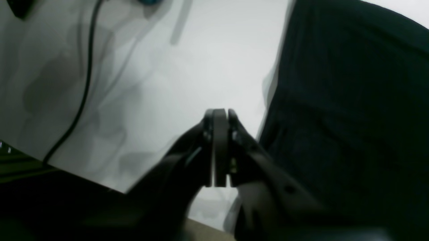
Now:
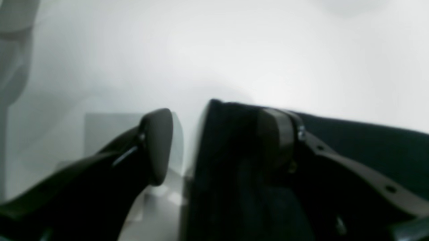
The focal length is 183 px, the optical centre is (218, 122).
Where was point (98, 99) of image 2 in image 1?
out of view
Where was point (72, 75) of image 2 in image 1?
out of view
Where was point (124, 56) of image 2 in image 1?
out of view
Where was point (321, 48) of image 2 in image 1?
out of view
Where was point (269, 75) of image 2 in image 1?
out of view
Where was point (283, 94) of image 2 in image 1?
out of view
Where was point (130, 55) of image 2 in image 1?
out of view
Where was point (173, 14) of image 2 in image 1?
out of view
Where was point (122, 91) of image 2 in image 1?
out of view
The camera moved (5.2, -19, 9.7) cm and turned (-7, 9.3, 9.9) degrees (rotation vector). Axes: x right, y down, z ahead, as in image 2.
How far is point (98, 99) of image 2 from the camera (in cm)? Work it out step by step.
In image 1: out of view, so can't triangulate
Estimated depth ≈ 11.8 cm
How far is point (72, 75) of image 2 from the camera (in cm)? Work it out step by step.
In image 1: out of view, so can't triangulate
Estimated depth ≈ 11.7 cm
